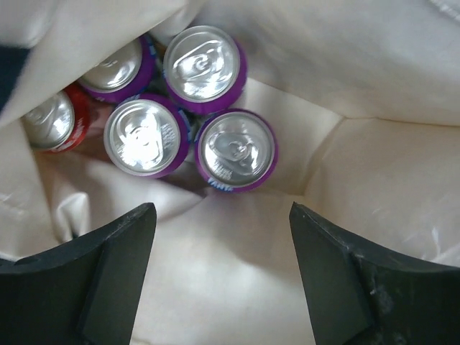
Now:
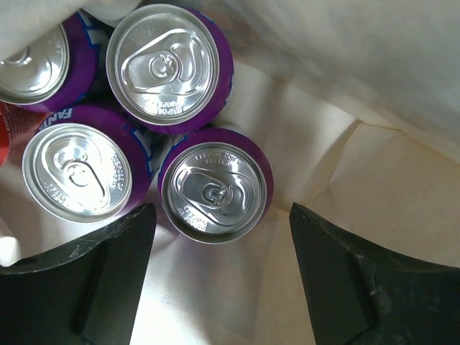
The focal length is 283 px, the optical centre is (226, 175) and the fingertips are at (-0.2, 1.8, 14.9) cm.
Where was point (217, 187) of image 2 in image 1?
[238, 145]
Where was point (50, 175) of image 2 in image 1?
[122, 138]
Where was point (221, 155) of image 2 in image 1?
[241, 121]
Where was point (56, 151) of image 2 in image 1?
[128, 120]
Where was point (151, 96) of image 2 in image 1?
[192, 84]
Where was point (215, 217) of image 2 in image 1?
[237, 168]
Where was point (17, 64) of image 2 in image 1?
[106, 66]
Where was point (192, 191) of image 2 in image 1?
[220, 147]
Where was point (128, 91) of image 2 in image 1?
[176, 81]
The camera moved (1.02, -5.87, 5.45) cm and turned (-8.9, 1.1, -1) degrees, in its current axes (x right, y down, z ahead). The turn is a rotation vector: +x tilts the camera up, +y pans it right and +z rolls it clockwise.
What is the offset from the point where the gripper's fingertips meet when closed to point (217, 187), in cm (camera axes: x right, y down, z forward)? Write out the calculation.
In image 1: (238, 145)
Lens distortion: small
With the camera's turn undone = (238, 145) rotated by (8.9, -1.1, 1) degrees = (234, 100)
Parallax in y = 100 - 187 = -87 px
Pixels from centre = 100 - 175 = -75 px
Depth = (focal length · move down - pixels from centre · move ahead) / parallax = (283 · (-5.87) - (-75) · 5.45) / (-87) = (-1661.21 - (-408.75)) / (-87) = -1252.46 / (-87) = 14.4 cm
Right of the camera = (x - centre x) · depth / focal length = (217 - 226) · 14.4 / 283 = -0.5 cm
Down from the camera = (y - centre y) · depth / focal length = (187 - 175) · 14.4 / 283 = 0.6 cm
From the fingertips = (right, down, depth) - fingertips = (-0.5, 0.6, 14.4) - (-0.2, 1.8, 14.9) = (-0.3, -1.2, -0.5) cm
If I closed now, would that point be between the fingertips? maybe
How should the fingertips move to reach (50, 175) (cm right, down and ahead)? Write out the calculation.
In image 1: (122, 138)
Lens distortion: small
With the camera's turn undone = (122, 138) rotated by (8.9, -1.1, 1) degrees = (113, 90)
Parallax in y = 90 - 175 = -85 px
Pixels from centre = 90 - 175 = -85 px
Depth = (focal length · move down - pixels from centre · move ahead) / parallax = (283 · (-5.87) - (-85) · 5.45) / (-85) = (-1661.21 - (-463.25)) / (-85) = -1197.96 / (-85) = 14.1 cm
Right of the camera = (x - centre x) · depth / focal length = (50 - 226) · 14.1 / 283 = -8.8 cm
Down from the camera = (y - centre y) · depth / focal length = (175 - 175) · 14.1 / 283 = 0.0 cm
From the fingertips = (right, down, depth) - fingertips = (-8.8, 0.0, 14.1) - (-0.2, 1.8, 14.9) = (-8.6, -1.8, -0.8) cm
If I closed now, would that point be between the fingertips? no
